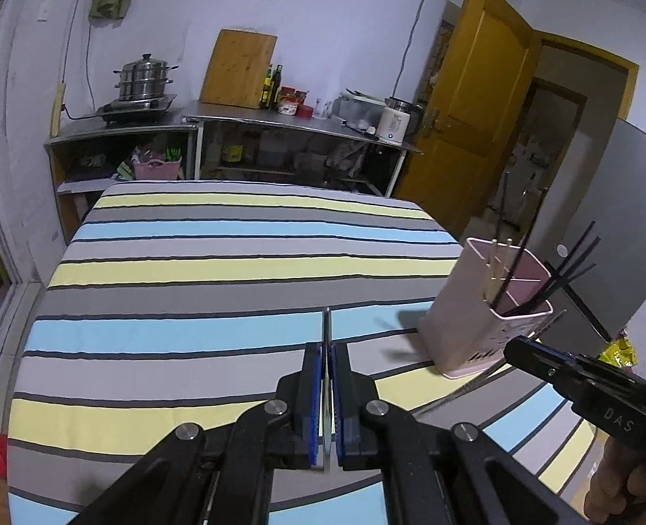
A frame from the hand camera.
farther from camera: the point at column 340, row 267 or the point at column 291, row 448? the point at column 340, row 267
The point at column 391, row 120 is how far from the camera? Roughly is fine. 50 inches
Would you say the point at column 375, row 206 or the point at column 271, row 59 is farther from the camera? the point at column 271, row 59
For the log: distance between the point at column 340, row 267 and the point at column 382, row 321? Roughly is fine. 4 inches
Depth of the point at column 382, row 321 from the viewer? Roughly is fine. 14 inches
What is the distance between the camera and the point at column 421, row 332? Roughly is fine. 14 inches
From the point at column 291, row 448, how far is the point at column 391, row 120? Roughly is fine. 58 inches
